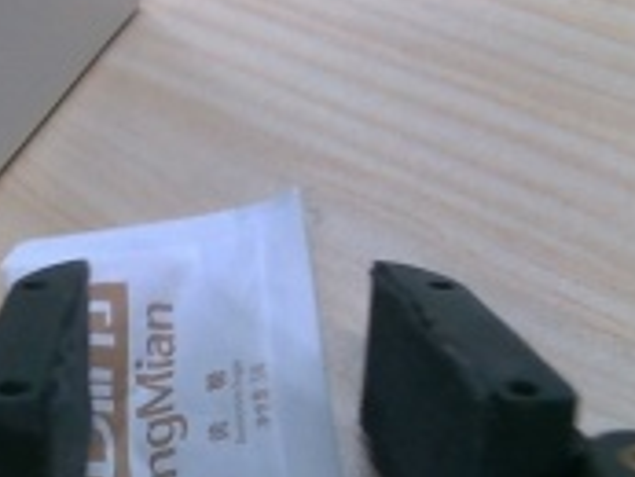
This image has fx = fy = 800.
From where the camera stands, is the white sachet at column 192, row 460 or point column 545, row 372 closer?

Point column 545, row 372 is nearer.

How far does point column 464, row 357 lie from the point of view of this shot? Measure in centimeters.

7.6 cm.

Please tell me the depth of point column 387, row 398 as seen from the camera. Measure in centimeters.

9.0 cm from the camera.

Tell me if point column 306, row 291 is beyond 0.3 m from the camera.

no

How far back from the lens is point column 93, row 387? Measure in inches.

4.6 in or so.

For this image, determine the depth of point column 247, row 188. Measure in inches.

Depth: 5.4 in.

